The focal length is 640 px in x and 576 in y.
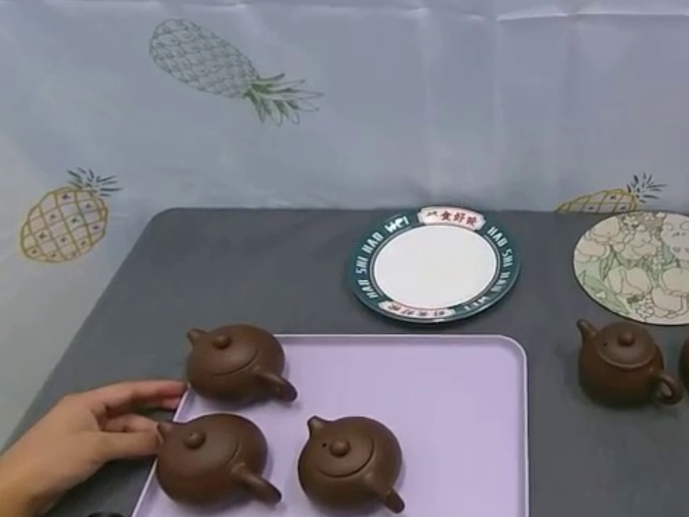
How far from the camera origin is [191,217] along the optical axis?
0.851m

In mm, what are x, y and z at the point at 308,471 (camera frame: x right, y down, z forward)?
(-25, 179, 512)

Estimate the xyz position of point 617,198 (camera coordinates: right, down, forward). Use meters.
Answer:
(0.311, -0.077, 0.693)

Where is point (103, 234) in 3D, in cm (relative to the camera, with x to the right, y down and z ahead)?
(-27.8, -3.3, 86.4)

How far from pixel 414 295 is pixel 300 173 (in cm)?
20.7

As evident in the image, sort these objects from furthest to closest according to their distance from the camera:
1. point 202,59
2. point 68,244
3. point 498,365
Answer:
1. point 68,244
2. point 202,59
3. point 498,365

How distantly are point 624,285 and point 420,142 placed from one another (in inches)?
10.79

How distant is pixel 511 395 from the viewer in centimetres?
54.8

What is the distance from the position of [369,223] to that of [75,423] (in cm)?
35.5

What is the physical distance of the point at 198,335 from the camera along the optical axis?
623 mm

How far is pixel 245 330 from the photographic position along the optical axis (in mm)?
611

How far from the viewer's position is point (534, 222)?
2.374 feet

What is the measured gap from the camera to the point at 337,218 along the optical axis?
0.789 metres

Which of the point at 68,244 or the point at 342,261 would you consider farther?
the point at 68,244

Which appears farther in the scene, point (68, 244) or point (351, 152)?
point (68, 244)

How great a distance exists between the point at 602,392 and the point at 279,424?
28.6 cm

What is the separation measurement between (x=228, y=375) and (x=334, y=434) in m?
0.125

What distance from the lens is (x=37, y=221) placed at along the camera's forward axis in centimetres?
81.0

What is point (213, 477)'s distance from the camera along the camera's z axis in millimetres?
521

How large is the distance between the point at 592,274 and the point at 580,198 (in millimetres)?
115

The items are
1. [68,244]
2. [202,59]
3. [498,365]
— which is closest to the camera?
[498,365]

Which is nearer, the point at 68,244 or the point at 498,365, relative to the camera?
the point at 498,365

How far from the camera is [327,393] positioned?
23.78 inches
